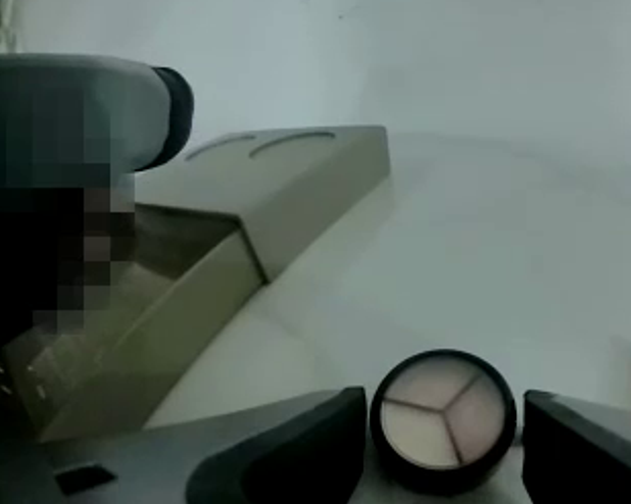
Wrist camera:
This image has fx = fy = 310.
the spot at pixel 260,213 observed depth (millimetres) = 188
shallower of the spot at pixel 364,349 and the spot at pixel 229,274 = spot at pixel 364,349
the spot at pixel 550,256 depth (millimetres) = 152
estimated 3D distance, the spot at pixel 241,247 to the spot at pixel 364,349 (millimetres) = 88
the spot at pixel 613,354 range from camera (millimetres) = 91
